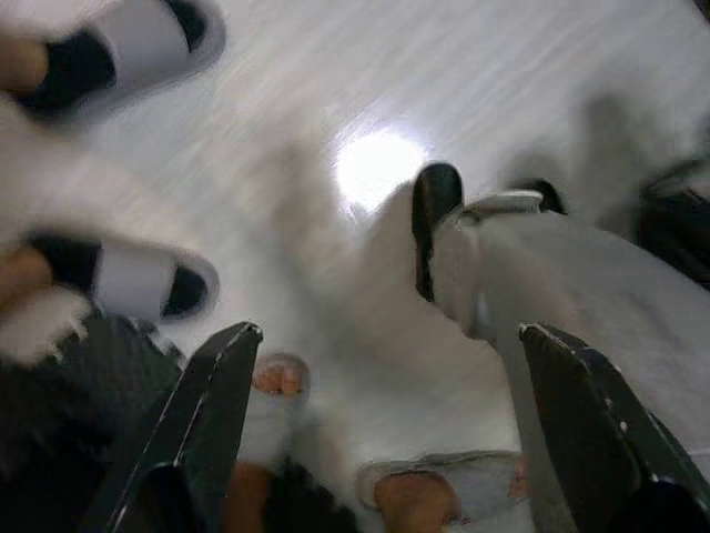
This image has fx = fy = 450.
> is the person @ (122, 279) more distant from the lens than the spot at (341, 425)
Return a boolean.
False
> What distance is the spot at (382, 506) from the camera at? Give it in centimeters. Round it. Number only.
62
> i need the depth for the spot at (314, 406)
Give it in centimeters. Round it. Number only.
64
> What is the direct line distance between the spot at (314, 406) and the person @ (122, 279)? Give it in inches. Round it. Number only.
12
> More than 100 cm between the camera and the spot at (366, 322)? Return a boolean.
False
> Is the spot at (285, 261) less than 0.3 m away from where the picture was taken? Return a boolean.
False
